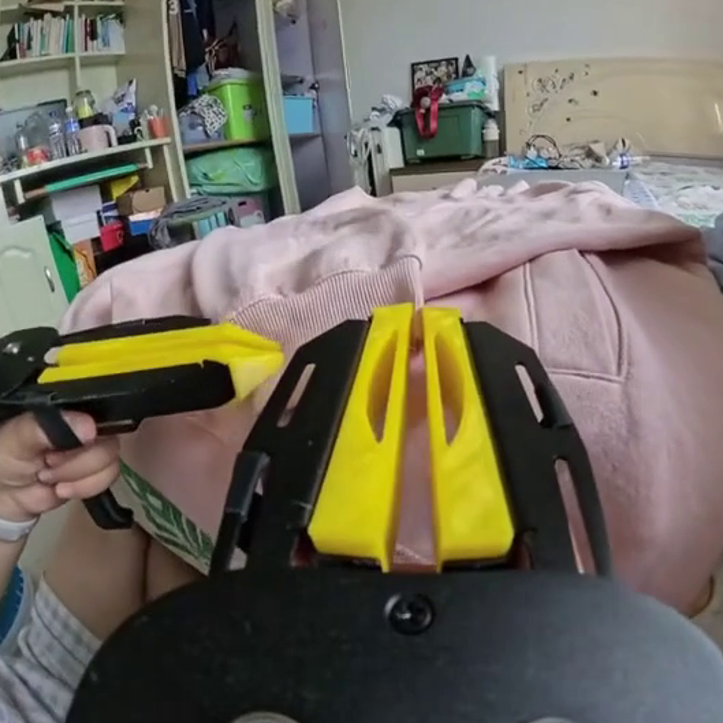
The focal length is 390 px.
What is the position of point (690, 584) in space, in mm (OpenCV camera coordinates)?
(105, 79, 87)

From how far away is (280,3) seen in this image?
5.712 ft

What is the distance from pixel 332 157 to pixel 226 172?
79.5 cm

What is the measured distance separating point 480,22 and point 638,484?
7.976ft

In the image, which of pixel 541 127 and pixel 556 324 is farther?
pixel 541 127

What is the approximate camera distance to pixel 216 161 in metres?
1.878

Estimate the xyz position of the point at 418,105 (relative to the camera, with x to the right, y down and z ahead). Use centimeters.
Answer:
(27.5, -133.8, 173.4)

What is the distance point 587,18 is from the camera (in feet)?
4.082

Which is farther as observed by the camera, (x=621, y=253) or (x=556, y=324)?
(x=621, y=253)

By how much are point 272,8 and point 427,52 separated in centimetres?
99.0

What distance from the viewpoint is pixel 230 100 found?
1.791 metres

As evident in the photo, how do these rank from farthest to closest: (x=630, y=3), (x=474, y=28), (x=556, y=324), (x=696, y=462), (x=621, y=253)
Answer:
(x=474, y=28)
(x=630, y=3)
(x=621, y=253)
(x=556, y=324)
(x=696, y=462)

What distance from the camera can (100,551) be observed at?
1.090 ft

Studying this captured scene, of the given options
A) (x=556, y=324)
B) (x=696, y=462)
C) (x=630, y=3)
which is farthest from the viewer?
(x=630, y=3)

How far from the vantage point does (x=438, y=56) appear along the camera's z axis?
1763mm

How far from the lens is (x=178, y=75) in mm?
1532

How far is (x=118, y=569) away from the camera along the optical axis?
33.0 cm

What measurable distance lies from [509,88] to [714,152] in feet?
3.815

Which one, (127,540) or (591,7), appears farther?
(591,7)

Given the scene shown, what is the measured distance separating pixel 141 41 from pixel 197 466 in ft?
7.705

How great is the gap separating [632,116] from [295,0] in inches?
87.70

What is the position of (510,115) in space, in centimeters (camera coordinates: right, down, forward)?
(77.8, -131.1, 169.4)

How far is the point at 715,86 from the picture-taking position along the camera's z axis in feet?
3.483
